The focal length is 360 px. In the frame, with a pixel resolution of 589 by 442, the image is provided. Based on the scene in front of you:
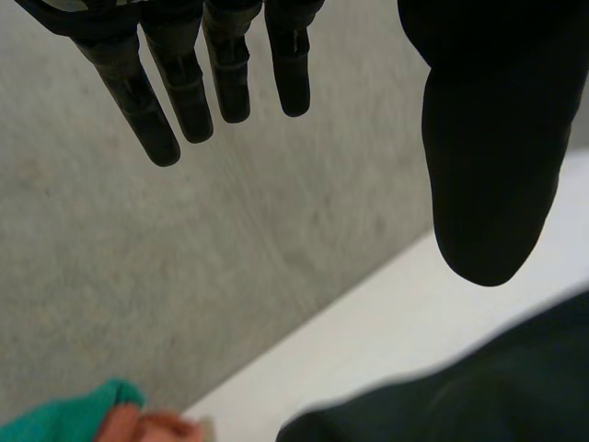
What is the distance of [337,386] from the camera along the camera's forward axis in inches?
16.32

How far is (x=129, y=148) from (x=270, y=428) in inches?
16.94

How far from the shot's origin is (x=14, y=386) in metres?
0.471

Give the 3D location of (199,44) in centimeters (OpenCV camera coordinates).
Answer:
(-15.7, -29.3, 58.6)

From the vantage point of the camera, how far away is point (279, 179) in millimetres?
629

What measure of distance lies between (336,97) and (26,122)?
0.496 metres

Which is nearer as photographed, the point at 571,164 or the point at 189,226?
the point at 189,226

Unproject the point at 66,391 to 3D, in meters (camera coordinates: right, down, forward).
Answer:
(-0.315, 0.231, 0.493)

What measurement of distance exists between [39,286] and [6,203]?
0.392ft

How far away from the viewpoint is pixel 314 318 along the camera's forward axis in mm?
634

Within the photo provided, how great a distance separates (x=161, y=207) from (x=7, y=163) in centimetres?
20.3

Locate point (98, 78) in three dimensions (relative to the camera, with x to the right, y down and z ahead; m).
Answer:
(-0.291, -0.214, 0.527)

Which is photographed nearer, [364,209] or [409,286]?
[409,286]

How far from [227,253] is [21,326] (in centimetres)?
29.2

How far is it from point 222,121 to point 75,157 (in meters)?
0.224

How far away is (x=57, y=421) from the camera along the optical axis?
298 mm

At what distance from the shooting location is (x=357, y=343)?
0.481 metres

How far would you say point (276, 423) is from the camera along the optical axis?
1.341ft

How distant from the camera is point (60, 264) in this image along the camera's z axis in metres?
0.497

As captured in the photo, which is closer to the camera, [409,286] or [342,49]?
[409,286]

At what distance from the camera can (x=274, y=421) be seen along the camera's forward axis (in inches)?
16.30
